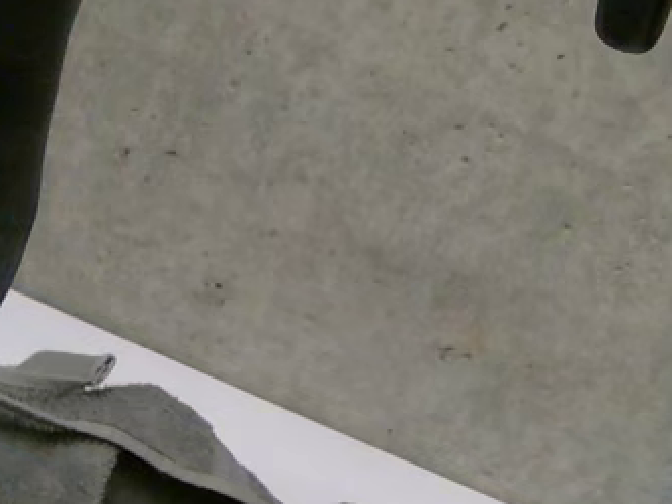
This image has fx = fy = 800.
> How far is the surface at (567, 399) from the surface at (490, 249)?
14.8 centimetres
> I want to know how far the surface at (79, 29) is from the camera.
65.5 centimetres
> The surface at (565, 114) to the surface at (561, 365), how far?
21.1 centimetres
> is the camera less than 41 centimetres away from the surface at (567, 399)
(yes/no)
no
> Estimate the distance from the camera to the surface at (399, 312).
67.4 centimetres
